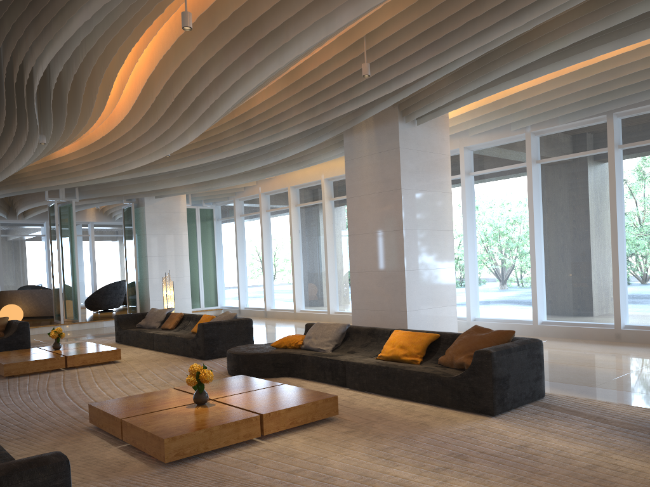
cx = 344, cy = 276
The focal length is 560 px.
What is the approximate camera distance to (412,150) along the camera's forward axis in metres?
8.74

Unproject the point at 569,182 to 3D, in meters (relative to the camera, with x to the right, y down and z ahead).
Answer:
(3.74, -1.55, 9.34)

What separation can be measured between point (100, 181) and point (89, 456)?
9.90 m

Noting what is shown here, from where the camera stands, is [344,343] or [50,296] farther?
[50,296]

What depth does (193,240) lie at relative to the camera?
1719cm

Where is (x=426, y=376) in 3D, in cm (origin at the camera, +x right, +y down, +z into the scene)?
(77, 95, 532)

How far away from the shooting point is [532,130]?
31.4ft

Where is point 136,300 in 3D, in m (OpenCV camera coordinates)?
(-5.83, 0.68, 15.80)

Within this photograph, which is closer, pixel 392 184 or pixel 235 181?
pixel 392 184

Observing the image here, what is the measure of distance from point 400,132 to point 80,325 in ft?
34.7

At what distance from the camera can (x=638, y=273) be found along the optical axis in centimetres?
860

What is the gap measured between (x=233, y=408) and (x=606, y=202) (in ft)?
22.9

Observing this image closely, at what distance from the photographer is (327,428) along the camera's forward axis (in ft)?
15.5

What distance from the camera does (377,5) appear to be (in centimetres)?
519

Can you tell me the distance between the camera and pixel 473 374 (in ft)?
16.1

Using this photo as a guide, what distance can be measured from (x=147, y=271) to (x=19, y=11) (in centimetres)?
1108

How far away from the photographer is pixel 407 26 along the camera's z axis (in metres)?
6.02

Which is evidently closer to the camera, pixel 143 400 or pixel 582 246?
pixel 143 400

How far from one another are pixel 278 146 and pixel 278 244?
16.9 feet

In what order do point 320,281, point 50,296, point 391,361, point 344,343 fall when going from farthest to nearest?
point 50,296 → point 320,281 → point 344,343 → point 391,361

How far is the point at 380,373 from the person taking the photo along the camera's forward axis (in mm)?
5765

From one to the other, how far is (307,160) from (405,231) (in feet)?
12.8

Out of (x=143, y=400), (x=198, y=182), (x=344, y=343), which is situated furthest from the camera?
(x=198, y=182)
